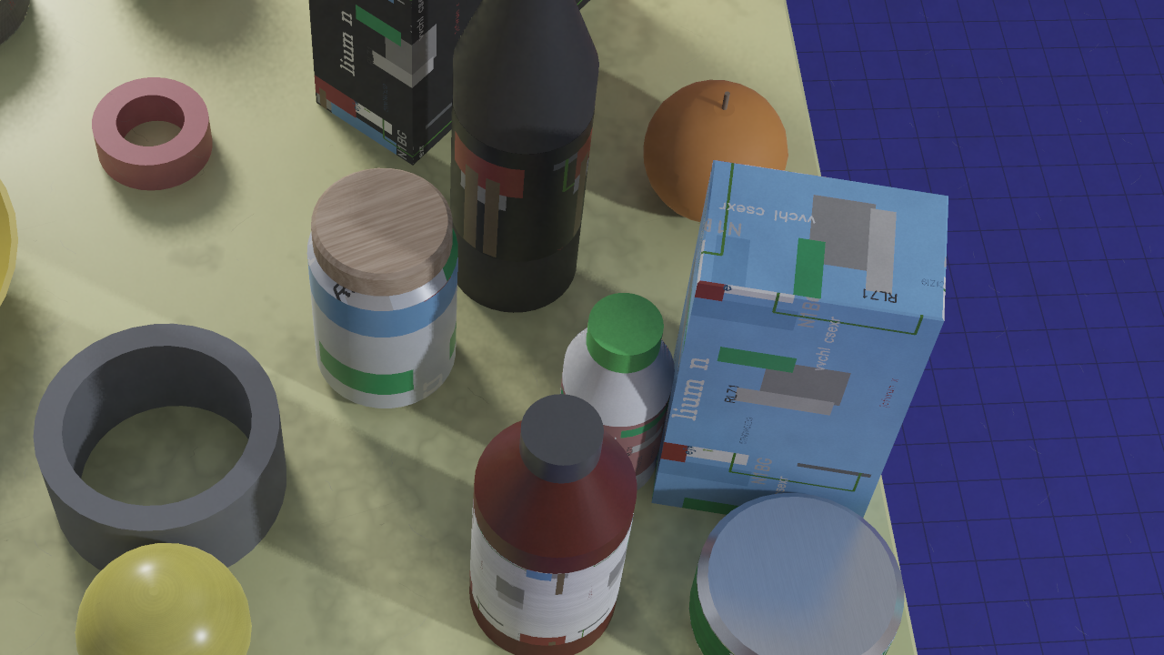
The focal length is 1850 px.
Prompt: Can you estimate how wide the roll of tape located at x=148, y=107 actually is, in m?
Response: I'd estimate 0.053 m.

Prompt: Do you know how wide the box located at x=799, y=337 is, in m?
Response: I'd estimate 0.093 m.

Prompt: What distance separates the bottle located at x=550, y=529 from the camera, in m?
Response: I'd estimate 0.679 m.

